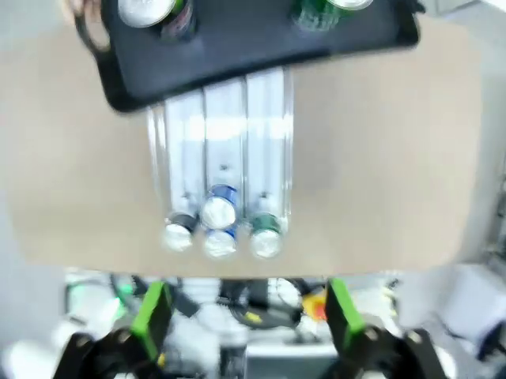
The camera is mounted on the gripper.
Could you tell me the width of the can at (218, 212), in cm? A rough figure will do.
5 cm
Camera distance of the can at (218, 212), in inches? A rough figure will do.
17 in
